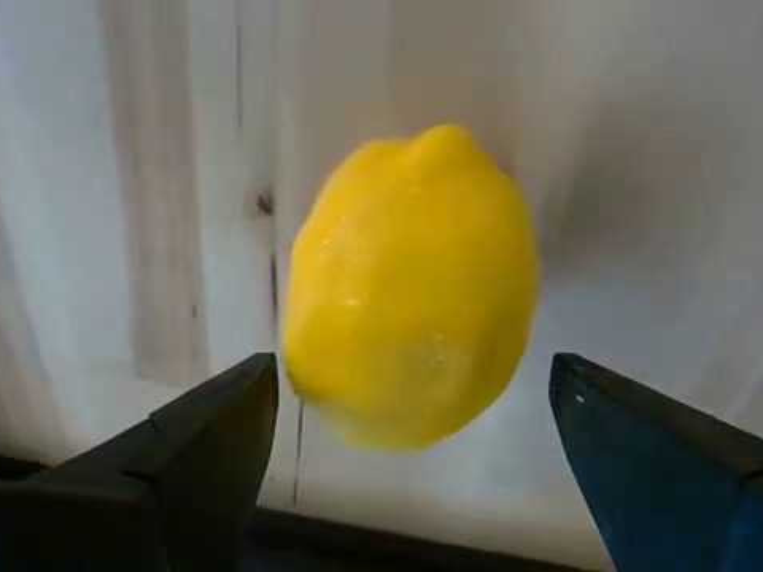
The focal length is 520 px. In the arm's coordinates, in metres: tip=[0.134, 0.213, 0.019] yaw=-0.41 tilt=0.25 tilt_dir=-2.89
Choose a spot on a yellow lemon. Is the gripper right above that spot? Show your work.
Yellow lemon: at (409, 286)
Spot straight below the gripper: (421, 380)
Offset right in the image ≈ -0.001 m
Offset up in the image ≈ 0.028 m
Image right, in the arm's axes = (cos(yaw), sin(yaw)) = (cos(-0.41), sin(-0.41)) = (0.917, -0.399)
Image up, in the arm's axes = (-sin(yaw), cos(yaw)) = (0.399, 0.917)
Move = offset right × image right + offset up × image up = -0.001 × (0.917, -0.399) + 0.028 × (0.399, 0.917) = (0.010, 0.026) m
Goal = tip + move = (0.134, 0.213) + (0.010, 0.026) = (0.144, 0.239) m
Length of the move = √(0.010² + 0.026²) = 0.028 m
Lined up (within 0.02 m)? 0.028 ≥ 0.02, so no
